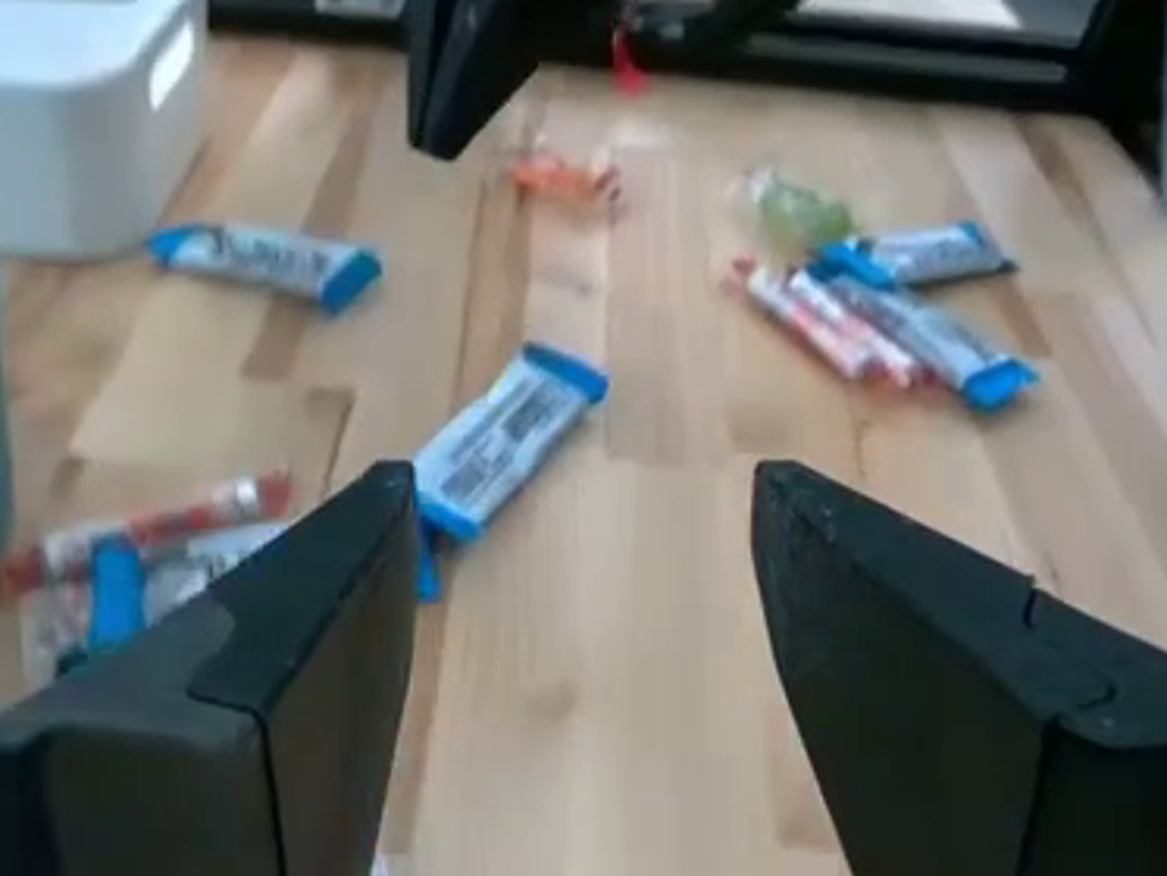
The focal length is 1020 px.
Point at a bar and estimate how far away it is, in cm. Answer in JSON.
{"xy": [505, 433], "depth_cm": 32.9}
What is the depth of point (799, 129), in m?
0.528
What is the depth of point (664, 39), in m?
0.560
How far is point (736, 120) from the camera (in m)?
0.533
